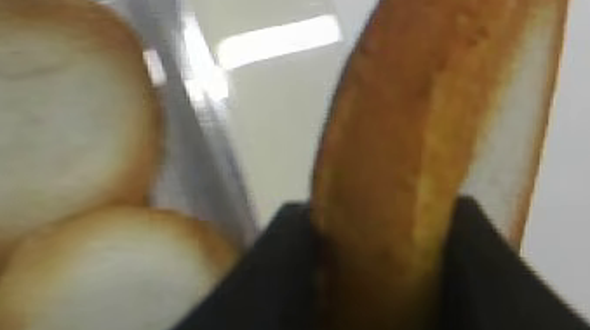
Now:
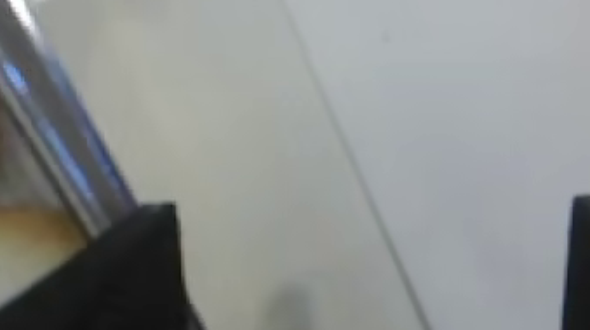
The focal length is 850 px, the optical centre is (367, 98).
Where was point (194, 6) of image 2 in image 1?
[295, 99]
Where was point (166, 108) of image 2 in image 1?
[268, 166]
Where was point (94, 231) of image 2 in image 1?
[221, 237]
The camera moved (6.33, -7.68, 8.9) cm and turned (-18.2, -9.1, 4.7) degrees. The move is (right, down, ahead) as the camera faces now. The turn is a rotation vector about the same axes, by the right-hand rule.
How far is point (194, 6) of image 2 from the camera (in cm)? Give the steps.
In image 1: (295, 99)
Lens distortion: small
With the camera's turn undone = (295, 99) rotated by (18.2, 9.1, -4.7) degrees = (420, -180)
Parallax in x = 420 - 194 = 226 px
Pixels from centre = 420 - 367 = 53 px
Depth = (focal length × move right - pixels from centre × move ahead) / parallax = (850 × 6.33 - 53 × 8.9) / 226 = (5380.5 - 471.7) / 226 = 4908.8 / 226 = 21.7 cm
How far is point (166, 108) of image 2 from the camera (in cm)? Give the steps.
In image 1: (268, 166)
Lens distortion: small
With the camera's turn undone = (268, 166) rotated by (18.2, 9.1, -4.7) degrees = (398, -105)
Parallax in x = 398 - 166 = 232 px
Pixels from centre = 398 - 367 = 31 px
Depth = (focal length × move right - pixels from centre × move ahead) / parallax = (850 × 6.33 - 31 × 8.9) / 232 = (5380.5 - 275.9) / 232 = 5104.6 / 232 = 22.0 cm
